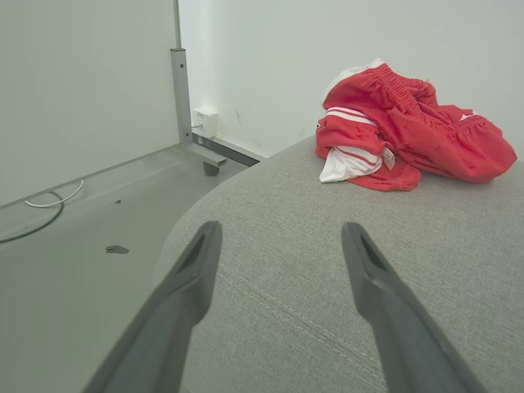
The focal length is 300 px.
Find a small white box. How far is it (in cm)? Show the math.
Pixel: (205, 114)
Edges: (205, 106), (205, 137)
Size in the image = 137 - 106 = 31 px
True size ≈ 10.8 cm
Distance = focal length × true size / size in the image = 300 × 10.8 / 31 = 104.5 cm
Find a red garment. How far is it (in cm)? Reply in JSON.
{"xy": [442, 145], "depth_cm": 32.3}
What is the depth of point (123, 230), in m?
0.80
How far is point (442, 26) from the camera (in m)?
0.62
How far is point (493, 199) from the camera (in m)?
0.34
